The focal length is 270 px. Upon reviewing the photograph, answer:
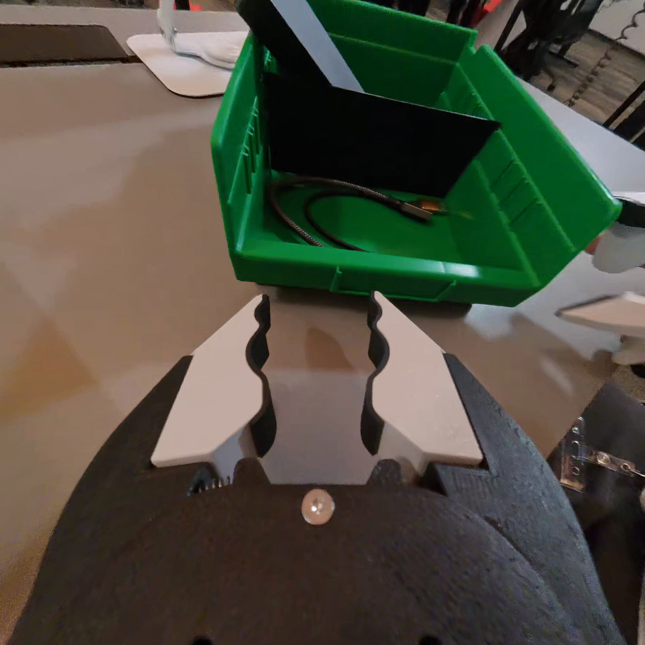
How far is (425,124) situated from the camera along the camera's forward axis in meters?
0.227

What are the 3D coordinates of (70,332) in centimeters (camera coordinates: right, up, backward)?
(-15.5, -0.6, -16.6)

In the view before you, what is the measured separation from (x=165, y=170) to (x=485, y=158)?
0.290 m

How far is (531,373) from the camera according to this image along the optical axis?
0.681 ft

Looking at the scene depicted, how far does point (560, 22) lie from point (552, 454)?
4039 mm

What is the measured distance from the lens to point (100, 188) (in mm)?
228

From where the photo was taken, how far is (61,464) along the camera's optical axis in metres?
0.135

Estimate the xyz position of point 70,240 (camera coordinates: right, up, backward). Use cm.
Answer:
(-18.5, 6.0, -19.8)

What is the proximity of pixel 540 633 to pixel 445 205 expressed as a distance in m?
0.317

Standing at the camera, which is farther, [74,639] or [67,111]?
[67,111]

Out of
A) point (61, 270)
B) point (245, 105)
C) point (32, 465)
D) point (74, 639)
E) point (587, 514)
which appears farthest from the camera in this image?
point (587, 514)

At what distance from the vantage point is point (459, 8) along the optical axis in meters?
2.256

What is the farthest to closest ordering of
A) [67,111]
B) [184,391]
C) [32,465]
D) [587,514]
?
[67,111] > [587,514] > [32,465] > [184,391]

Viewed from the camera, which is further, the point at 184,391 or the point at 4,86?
the point at 4,86

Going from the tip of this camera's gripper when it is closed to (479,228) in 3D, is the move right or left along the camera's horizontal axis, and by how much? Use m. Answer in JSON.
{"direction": "right", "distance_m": 0.137}

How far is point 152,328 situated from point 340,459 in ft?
0.474

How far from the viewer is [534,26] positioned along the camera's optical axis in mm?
2684

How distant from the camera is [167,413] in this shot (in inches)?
2.82

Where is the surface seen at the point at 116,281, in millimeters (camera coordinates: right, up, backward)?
(-144, 29, -189)

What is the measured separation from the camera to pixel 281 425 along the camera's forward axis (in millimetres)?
161

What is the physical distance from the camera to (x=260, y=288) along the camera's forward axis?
0.676ft

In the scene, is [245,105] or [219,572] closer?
[219,572]

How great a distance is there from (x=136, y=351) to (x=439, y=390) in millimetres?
173

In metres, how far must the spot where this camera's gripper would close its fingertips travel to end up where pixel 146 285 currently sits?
0.130

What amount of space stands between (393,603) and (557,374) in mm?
244

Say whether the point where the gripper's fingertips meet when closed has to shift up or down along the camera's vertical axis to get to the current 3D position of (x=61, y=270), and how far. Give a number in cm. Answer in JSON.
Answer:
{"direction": "up", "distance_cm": 2.1}

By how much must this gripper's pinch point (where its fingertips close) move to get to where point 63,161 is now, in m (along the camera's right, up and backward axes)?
(-0.225, 0.126, -0.083)
